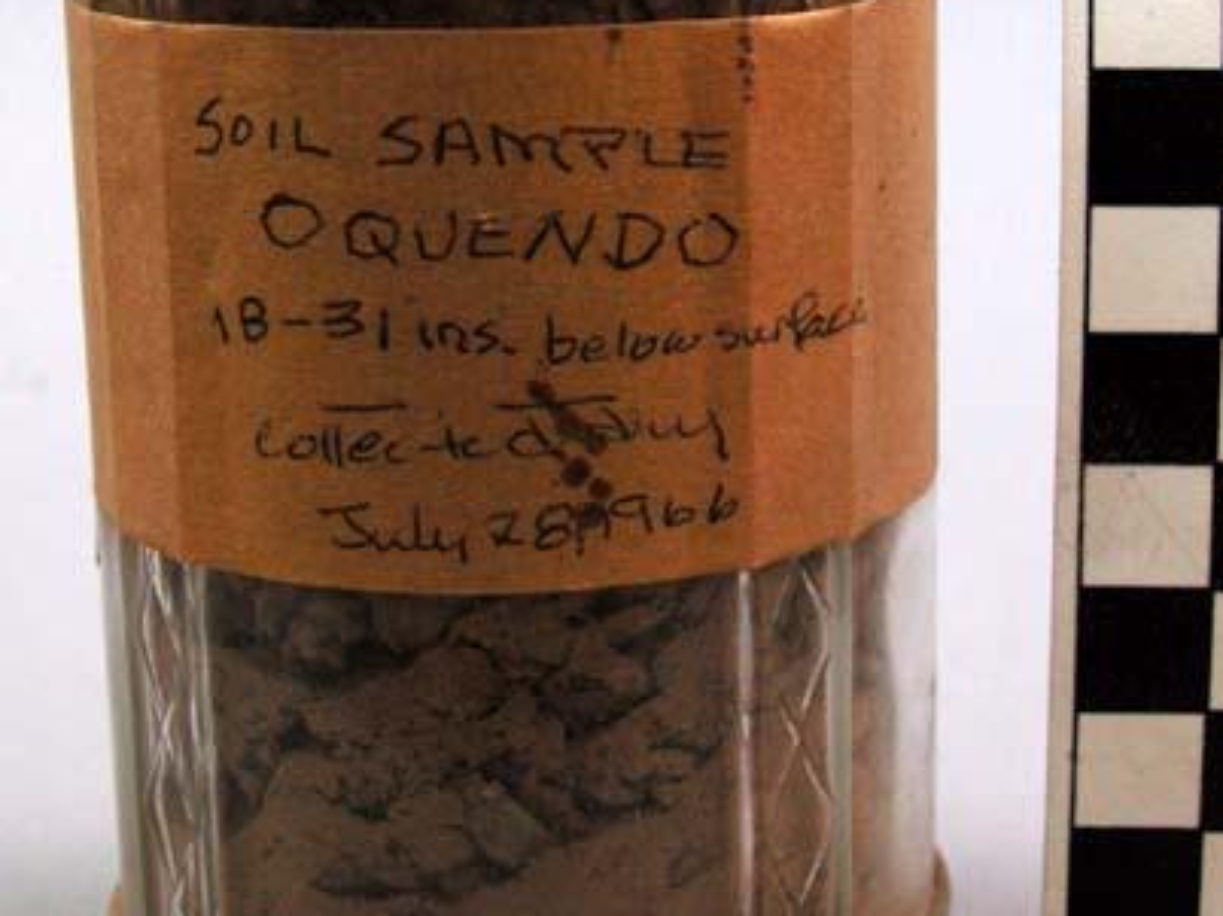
What's the distance from my viewpoint to the paper label? -> around 14.2 inches
What's the distance from my viewpoint to the black and white checkered ruler? -> around 15.6 inches
What's the distance from my viewpoint to pixel (1066, 881)? -> around 15.9 inches
